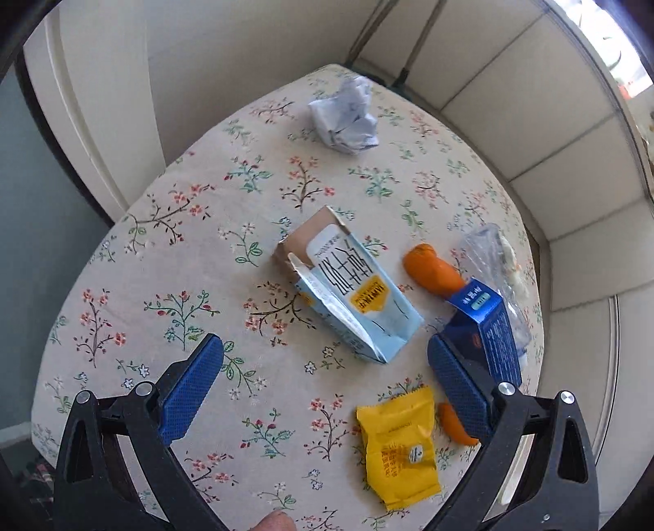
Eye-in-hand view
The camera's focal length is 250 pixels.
**How far away from the viewer does the dark blue box at x=486, y=327 sit, in cm?**
about 18.2 cm

**distance from the yellow wrapper at x=399, y=446 to point x=189, y=234, in cm?**
about 24.4 cm

**Quick one: depth of the yellow wrapper at x=399, y=446, in cm?**
about 16.9 cm

**What's the camera depth reading for the light blue carton at x=351, y=295, in cm?**
about 18.2 cm

**distance camera point x=189, y=234
Answer in cm.**
about 17.2 cm

**In terms of distance from the camera, does point x=475, y=380 exceed the floral-cloth table at x=123, y=286? (yes/no)**
no

